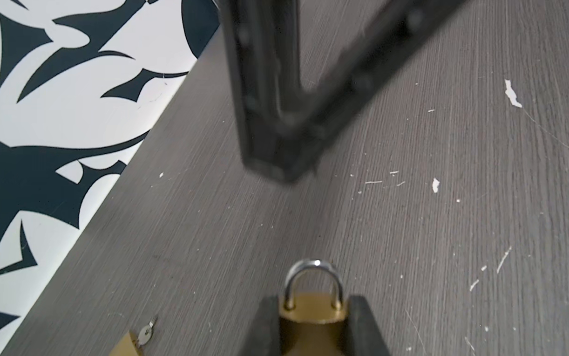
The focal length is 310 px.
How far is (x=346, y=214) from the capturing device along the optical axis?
300mm

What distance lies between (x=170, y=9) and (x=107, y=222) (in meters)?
0.422

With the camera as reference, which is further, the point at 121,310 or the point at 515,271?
the point at 121,310

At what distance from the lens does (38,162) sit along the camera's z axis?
20.02 inches

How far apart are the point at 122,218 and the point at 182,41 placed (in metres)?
0.383

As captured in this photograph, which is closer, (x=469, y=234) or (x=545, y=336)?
(x=545, y=336)

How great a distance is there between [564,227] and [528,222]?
0.021 meters

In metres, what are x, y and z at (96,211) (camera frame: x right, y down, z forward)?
(-0.316, 0.048, 0.572)

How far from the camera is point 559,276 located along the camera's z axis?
0.198 metres

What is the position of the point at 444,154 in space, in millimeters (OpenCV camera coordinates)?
(149, -21, 277)

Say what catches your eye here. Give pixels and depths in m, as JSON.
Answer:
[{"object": "small brass padlock", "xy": [312, 336], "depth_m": 0.093}]

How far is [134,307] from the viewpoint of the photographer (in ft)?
1.253

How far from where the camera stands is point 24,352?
440mm

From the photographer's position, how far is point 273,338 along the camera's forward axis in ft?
0.267

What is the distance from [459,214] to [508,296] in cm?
6.1

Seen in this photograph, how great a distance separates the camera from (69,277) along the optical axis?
0.474m

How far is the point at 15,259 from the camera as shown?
499 mm

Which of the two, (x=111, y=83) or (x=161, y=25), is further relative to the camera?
(x=161, y=25)
